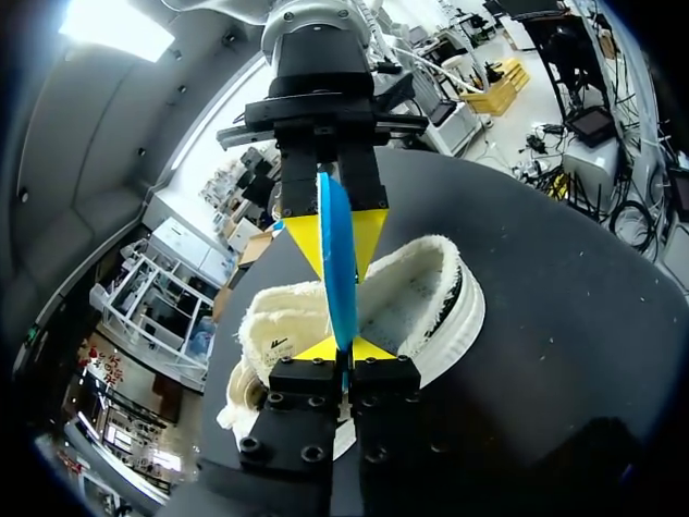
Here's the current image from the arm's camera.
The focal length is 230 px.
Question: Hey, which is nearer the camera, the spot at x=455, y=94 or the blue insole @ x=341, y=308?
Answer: The blue insole @ x=341, y=308

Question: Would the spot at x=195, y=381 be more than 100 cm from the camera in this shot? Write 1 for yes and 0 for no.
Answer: 1

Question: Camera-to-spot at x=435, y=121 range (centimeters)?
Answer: About 131.7 cm

